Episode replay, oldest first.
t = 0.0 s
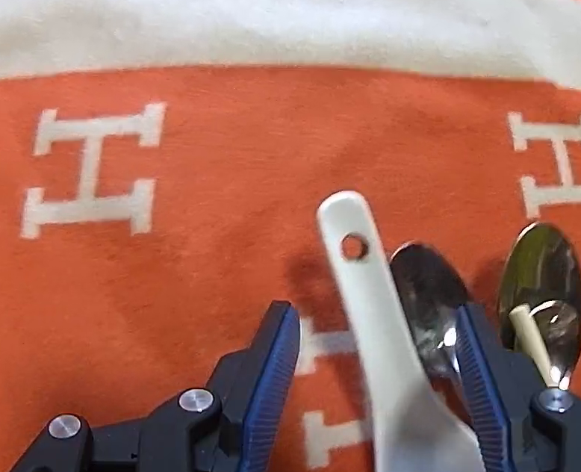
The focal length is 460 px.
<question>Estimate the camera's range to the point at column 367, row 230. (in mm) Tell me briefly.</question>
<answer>About 111 mm.</answer>
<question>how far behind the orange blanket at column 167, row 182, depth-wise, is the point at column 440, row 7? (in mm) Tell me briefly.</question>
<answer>Just about 33 mm.</answer>
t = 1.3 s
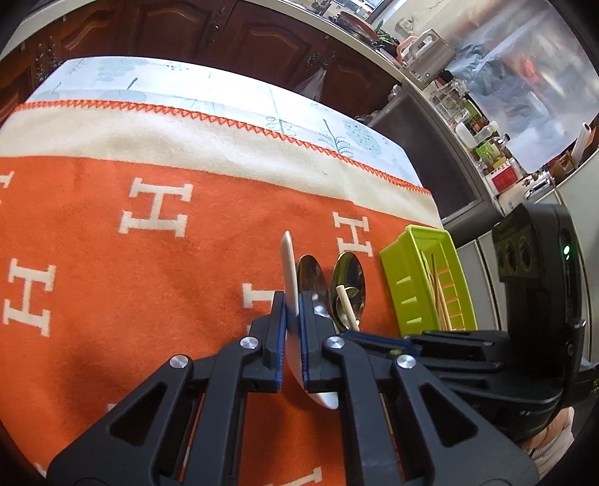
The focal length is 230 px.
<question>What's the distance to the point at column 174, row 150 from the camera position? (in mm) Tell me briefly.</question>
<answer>Looks like 158 mm.</answer>
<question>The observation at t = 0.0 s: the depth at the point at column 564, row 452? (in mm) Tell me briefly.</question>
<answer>59 mm, roughly.</answer>
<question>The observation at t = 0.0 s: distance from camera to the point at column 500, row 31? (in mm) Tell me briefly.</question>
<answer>About 173 mm.</answer>
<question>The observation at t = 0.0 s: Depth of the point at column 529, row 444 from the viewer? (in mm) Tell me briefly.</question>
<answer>The point at column 529, row 444 sits about 68 mm away.</answer>
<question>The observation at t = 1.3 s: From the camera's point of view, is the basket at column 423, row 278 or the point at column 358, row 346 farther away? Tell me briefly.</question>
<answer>I'd go with the basket at column 423, row 278.</answer>
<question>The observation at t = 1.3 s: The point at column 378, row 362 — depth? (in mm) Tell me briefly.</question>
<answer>Approximately 70 mm.</answer>
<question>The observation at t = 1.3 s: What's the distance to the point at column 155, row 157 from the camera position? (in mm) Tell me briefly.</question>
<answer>The camera is 147 mm from the point at column 155, row 157.</answer>
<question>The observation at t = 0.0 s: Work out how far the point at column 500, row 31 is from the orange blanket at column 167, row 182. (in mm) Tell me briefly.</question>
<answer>Roughly 153 mm in a straight line.</answer>
